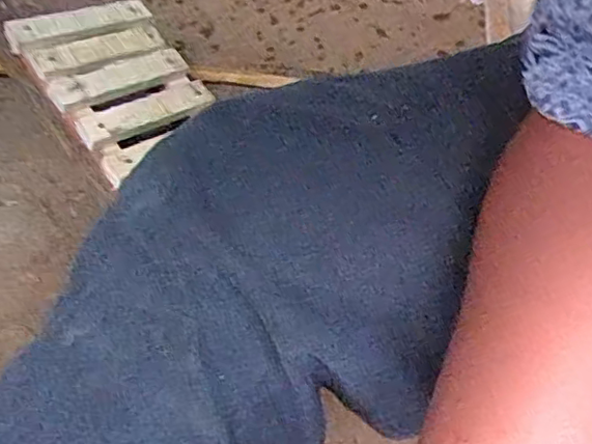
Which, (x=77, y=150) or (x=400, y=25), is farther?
(x=400, y=25)

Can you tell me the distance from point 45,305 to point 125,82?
20.3 cm

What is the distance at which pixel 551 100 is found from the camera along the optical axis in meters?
0.247

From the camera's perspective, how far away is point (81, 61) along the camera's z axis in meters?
0.535

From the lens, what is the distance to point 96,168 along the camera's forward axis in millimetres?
503

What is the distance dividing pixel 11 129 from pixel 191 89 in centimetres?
15.9

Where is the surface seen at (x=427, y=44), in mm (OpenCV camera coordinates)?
(146, -197, 696)

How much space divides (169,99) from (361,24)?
0.915 feet

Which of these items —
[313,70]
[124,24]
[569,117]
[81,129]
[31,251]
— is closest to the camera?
[569,117]

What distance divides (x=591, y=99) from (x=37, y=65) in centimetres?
44.2

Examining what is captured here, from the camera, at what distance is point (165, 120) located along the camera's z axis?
21.06 inches

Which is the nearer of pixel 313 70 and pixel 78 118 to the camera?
pixel 78 118

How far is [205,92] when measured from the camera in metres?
0.569

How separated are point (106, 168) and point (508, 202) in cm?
33.1

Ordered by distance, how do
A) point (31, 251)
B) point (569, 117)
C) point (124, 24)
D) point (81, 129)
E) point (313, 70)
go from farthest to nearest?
1. point (313, 70)
2. point (124, 24)
3. point (81, 129)
4. point (31, 251)
5. point (569, 117)

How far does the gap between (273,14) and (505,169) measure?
515 mm

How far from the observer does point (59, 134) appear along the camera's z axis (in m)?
0.526

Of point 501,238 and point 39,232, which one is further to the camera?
point 39,232

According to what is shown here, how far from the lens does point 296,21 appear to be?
72.0cm

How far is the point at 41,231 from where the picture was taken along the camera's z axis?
47.1 cm

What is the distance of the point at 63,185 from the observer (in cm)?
52.4

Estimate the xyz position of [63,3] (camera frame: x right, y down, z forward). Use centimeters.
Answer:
(-28.6, -26.9, 77.5)

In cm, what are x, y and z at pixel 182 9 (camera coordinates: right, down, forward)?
(-13.2, -24.7, 73.2)
